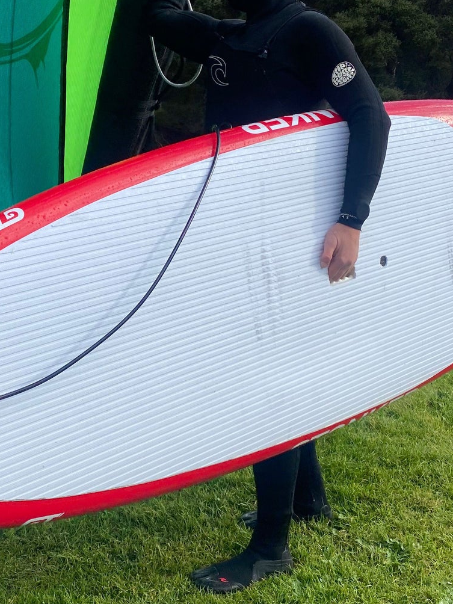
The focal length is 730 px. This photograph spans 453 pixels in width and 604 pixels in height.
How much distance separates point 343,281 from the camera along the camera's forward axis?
95.7 inches

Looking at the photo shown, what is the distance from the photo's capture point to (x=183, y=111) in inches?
562

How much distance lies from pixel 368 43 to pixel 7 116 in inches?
497

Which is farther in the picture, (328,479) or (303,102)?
(328,479)

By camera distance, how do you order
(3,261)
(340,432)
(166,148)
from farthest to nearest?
1. (340,432)
2. (166,148)
3. (3,261)

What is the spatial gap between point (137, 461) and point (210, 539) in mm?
758

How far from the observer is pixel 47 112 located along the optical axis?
2.95 metres

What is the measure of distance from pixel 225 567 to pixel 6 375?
1064 millimetres

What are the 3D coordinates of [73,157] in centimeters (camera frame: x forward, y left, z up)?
(318, 69, 65)

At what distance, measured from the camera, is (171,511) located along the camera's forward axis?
2916 mm

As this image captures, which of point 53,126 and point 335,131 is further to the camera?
point 53,126

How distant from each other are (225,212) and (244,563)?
1.16 metres

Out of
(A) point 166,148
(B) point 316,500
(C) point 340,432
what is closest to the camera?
(A) point 166,148

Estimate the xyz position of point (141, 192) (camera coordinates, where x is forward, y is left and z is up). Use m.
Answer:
(2.10, 0.25, 0.32)

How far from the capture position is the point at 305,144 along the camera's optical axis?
232 cm

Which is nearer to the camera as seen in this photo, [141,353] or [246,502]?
[141,353]

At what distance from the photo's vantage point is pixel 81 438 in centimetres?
200

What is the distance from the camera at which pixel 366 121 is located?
86.3 inches

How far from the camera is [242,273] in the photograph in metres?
2.22

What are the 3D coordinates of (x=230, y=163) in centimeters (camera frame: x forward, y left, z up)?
(223, -1, 43)

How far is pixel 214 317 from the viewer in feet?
7.14

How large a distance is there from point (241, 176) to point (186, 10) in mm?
726

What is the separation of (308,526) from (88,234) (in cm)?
147
